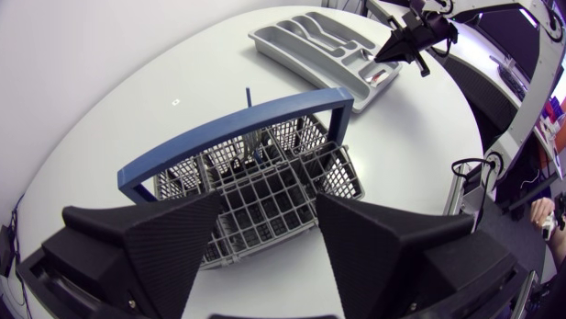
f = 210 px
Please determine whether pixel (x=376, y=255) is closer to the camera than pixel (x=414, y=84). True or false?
true
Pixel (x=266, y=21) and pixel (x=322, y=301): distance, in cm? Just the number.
80.4
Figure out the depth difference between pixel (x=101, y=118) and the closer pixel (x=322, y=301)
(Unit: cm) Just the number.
15.0
